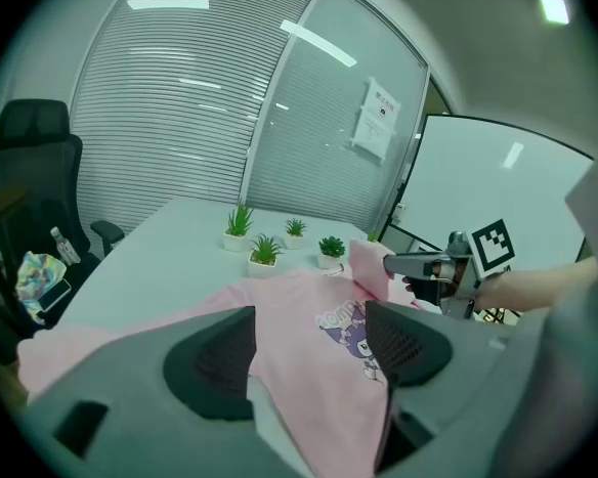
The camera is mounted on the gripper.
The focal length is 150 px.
I want to know how far the shirt at (313, 314) is from pixel (359, 336).
A: 0.17 metres
B: 0.09 metres
Answer: B
Which has the lower depth value, the shirt at (313, 314) or pixel (316, 373)?
A: the shirt at (313, 314)
B: pixel (316, 373)
Answer: B
Please tell me the depth of pixel (359, 336) as seen from the camera.
A: 0.79 metres
B: 0.53 metres
C: 0.23 metres
D: 0.35 metres
Answer: C
For this image, determine the depth of pixel (262, 191).
A: 0.78 metres
B: 0.54 metres
Answer: A
Which is at a greater distance from the camera, pixel (196, 288) or pixel (302, 291)?
A: pixel (196, 288)
B: pixel (302, 291)
Answer: B
the depth at pixel (426, 286)?
A: 0.07 metres
B: 0.20 metres
C: 0.04 metres
D: 0.12 metres
Answer: B
Distance of pixel (356, 206) from camera < 2.4 metres?
A: Yes
B: No
Answer: A
How far are pixel (302, 291) and pixel (316, 373) from each other?
A: 0.15 metres
B: 0.10 metres
Answer: A
